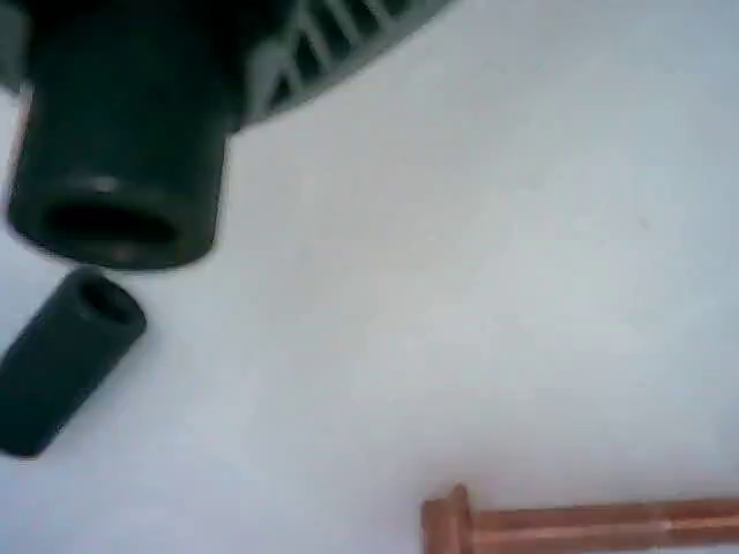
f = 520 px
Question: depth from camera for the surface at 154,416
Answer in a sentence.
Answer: Relative to the camera, the surface at 154,416 sits at a depth of 20.0 centimeters.

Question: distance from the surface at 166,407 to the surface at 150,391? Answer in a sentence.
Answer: Between the surface at 166,407 and the surface at 150,391, the distance is 0.9 centimeters.

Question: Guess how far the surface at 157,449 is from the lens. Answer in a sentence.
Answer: The surface at 157,449 has a depth from the camera of 19.5 centimeters.

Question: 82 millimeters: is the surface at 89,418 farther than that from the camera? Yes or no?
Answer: yes

